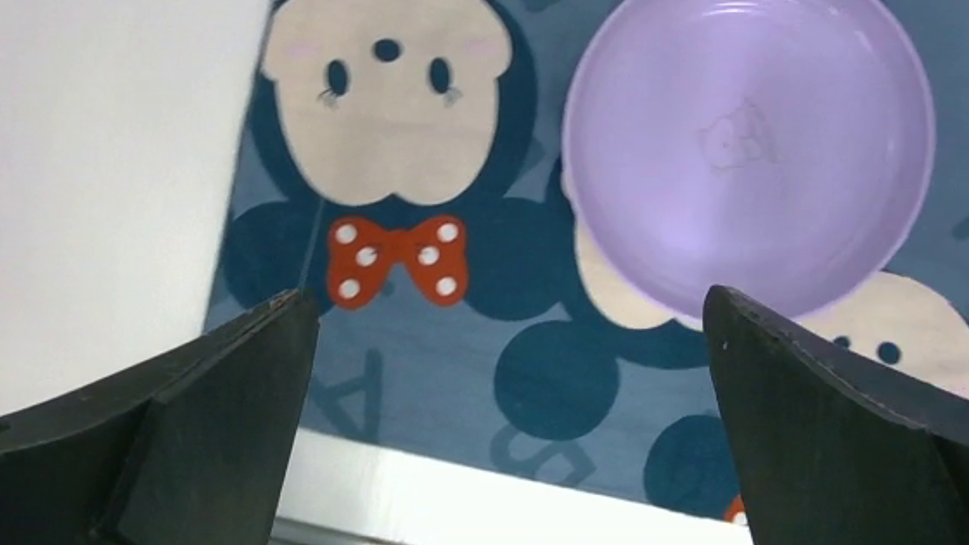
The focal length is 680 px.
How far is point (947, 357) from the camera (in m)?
0.397
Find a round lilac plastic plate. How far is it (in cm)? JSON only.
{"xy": [750, 135], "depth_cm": 37.7}
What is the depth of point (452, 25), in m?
0.366
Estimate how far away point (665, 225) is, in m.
0.379
